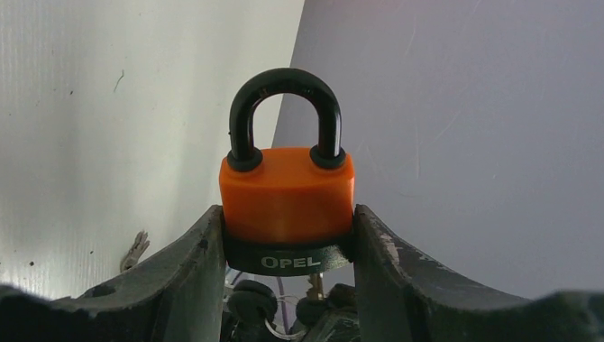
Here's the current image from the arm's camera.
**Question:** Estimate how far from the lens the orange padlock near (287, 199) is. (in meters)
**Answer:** Approximately 0.12 m.

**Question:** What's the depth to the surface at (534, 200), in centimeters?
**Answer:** Around 66 cm.

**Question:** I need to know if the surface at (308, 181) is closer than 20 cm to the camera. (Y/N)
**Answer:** Y

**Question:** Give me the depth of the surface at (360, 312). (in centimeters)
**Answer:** 12 cm, roughly.

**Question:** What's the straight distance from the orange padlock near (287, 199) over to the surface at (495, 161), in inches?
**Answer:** Estimated: 25 in.

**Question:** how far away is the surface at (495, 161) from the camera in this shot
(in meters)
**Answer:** 0.65 m.

